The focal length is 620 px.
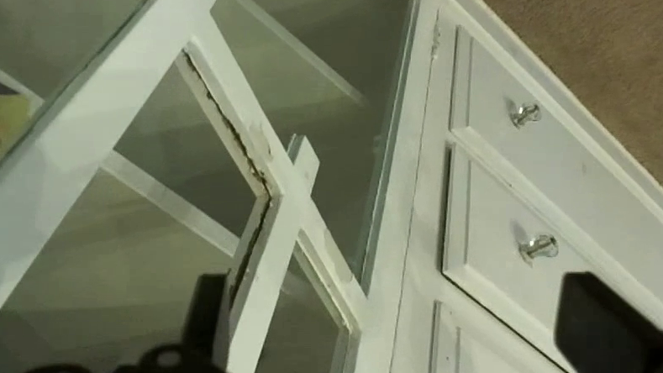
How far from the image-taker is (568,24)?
1.018 meters

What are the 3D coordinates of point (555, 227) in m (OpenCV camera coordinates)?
(0.277, 0.051, 0.790)

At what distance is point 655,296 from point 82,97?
2.847ft

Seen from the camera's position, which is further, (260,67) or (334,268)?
(260,67)

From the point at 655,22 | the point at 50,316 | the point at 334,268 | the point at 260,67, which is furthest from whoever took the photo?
the point at 655,22

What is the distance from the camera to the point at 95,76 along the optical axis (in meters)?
0.234

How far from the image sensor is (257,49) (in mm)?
685

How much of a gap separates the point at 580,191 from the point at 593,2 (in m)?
0.302

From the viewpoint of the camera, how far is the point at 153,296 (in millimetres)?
524

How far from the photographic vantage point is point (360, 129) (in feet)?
2.357

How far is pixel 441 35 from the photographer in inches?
34.20

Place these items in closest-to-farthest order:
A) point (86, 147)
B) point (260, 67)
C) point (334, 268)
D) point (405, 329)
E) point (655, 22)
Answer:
point (86, 147)
point (334, 268)
point (405, 329)
point (260, 67)
point (655, 22)

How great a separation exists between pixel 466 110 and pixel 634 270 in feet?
1.112

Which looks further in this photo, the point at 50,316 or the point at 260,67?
the point at 260,67

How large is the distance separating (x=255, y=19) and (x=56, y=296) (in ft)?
1.143

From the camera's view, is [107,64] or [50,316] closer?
[107,64]

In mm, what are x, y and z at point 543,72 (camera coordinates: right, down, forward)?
(346, -187, 1058)

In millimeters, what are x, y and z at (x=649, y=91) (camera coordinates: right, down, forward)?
(519, -154, 1067)

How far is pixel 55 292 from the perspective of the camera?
0.548 m

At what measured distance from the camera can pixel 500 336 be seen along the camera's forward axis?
592mm

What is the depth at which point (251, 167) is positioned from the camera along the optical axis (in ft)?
1.168

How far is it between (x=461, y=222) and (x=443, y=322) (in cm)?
12.9

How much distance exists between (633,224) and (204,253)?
752mm
